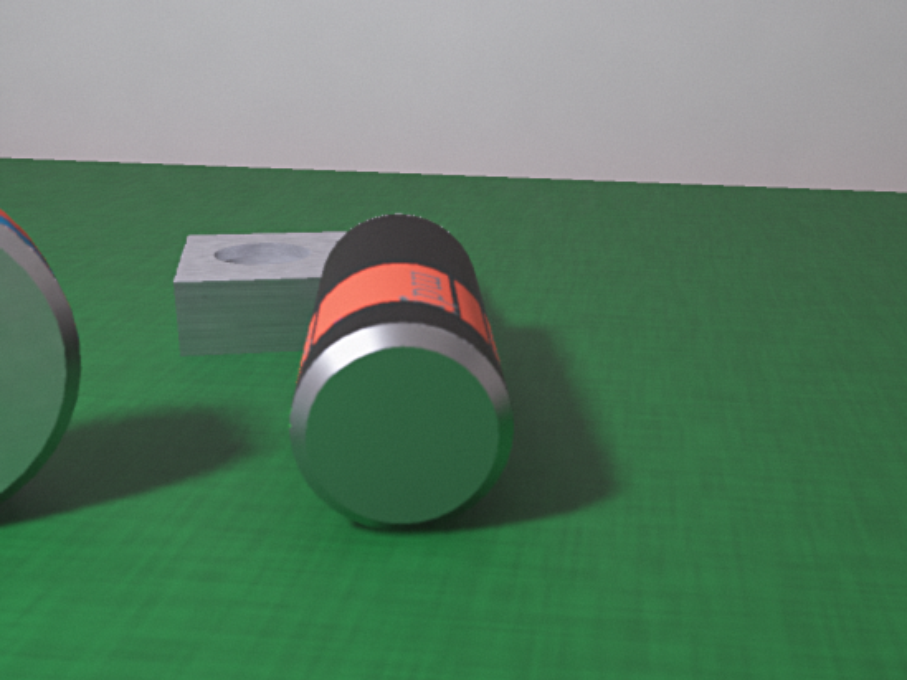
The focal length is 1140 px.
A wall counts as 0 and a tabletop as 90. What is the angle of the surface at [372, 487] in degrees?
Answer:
0 deg.
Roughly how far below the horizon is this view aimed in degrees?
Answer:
18 deg.
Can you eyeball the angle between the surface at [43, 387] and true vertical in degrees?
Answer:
0 deg.
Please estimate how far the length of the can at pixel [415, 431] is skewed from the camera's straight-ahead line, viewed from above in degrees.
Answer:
3 deg.
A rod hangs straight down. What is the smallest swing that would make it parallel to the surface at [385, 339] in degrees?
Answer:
43 deg.
